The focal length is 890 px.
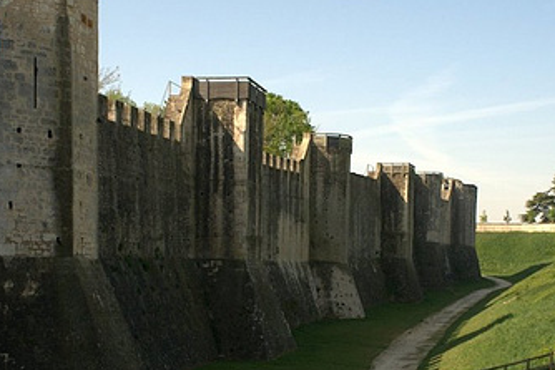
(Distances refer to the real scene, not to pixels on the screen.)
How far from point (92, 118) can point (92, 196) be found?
2.11 meters

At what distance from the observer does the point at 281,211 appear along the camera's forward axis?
174ft

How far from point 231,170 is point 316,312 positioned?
18189 millimetres

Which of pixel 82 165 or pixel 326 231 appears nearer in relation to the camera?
pixel 82 165

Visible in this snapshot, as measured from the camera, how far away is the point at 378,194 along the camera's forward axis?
249ft

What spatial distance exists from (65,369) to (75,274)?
2.50 m

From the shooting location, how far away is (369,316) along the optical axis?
202 feet

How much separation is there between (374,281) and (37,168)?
5146 cm

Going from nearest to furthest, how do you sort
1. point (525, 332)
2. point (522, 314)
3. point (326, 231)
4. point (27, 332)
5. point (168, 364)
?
point (27, 332) < point (168, 364) < point (525, 332) < point (522, 314) < point (326, 231)

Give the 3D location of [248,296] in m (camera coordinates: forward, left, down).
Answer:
(39.68, 1.27, 4.93)

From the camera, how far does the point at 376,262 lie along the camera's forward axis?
243 ft

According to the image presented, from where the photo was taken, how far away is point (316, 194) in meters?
61.5

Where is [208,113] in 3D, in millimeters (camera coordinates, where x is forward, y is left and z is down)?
(41715, 3173, -3305)

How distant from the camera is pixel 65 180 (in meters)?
22.9

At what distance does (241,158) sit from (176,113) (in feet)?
11.8

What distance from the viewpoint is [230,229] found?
4097cm

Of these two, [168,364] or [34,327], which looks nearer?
[34,327]

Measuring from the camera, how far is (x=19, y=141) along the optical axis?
2216 centimetres

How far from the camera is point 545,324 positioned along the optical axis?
40383 millimetres

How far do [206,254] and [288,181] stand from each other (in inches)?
607

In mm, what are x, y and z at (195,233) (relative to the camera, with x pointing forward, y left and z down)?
(41010, 3723, 2196)

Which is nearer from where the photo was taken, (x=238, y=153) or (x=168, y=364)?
(x=168, y=364)

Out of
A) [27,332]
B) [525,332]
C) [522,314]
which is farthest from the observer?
[522,314]
